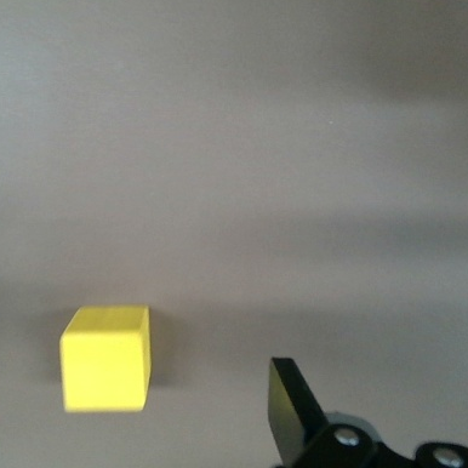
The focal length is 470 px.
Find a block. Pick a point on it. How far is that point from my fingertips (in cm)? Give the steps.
Where the fingertips would meet: pixel (135, 369), depth ≈ 16.4 cm
Block: pixel (106, 341), depth ≈ 28.3 cm
Forward = object depth − fingertip depth = 28.3 − 16.4 = 11.9 cm
Right of the fingertips ≈ -2.6 cm
Down from the fingertips ≈ 2.7 cm
Straight-line distance = √(forward² + right² + down²) = √(11.9² + (-2.6)² + 2.7²) = 12.5 cm
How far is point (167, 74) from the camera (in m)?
0.309
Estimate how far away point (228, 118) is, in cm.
31.1
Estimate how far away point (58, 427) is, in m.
0.343
